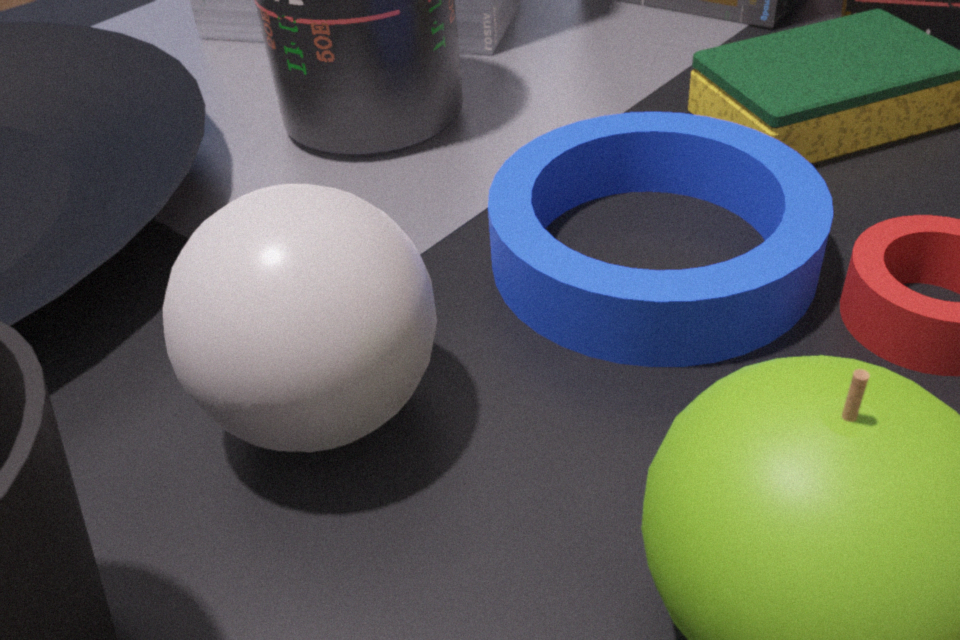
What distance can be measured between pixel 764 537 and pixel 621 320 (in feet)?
0.340

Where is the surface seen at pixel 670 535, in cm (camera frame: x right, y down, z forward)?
(3.4, 3.9, 16.4)

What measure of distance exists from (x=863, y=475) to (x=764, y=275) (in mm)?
104

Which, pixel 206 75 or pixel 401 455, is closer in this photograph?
pixel 401 455

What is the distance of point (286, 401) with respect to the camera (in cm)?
20.1

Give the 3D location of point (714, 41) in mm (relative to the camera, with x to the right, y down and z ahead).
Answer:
(105, -125, 407)

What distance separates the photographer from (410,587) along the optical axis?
20.7cm

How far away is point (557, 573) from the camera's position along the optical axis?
0.207 m

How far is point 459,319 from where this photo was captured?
276 mm

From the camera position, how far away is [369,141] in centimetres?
34.1

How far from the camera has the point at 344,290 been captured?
0.200m

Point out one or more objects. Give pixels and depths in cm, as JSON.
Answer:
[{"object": "ball", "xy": [299, 318], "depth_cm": 19.6}]

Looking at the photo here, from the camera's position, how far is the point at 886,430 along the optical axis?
0.503ft

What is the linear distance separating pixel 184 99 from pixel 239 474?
0.572 ft

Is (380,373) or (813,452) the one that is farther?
(380,373)

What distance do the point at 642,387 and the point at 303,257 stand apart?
102 millimetres

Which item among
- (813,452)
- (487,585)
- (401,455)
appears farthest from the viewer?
(401,455)

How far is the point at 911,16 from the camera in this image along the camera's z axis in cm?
37.6
